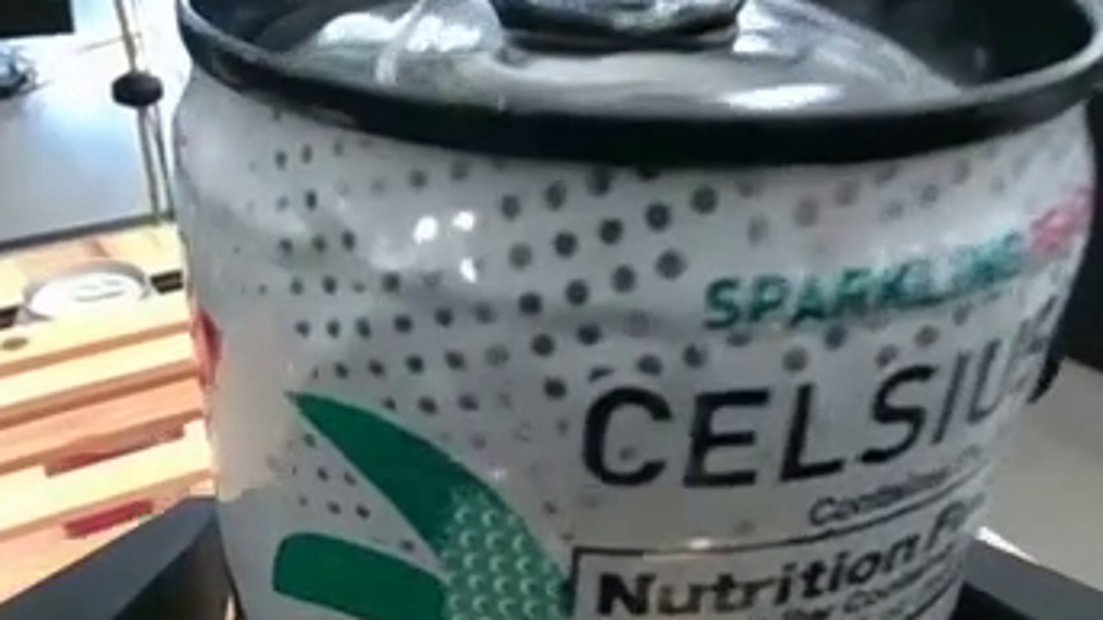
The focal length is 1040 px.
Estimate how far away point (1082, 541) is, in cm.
178.8
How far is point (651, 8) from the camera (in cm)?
6.7
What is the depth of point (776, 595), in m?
0.061
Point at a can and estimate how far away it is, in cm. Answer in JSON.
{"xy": [625, 380], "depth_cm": 5.3}
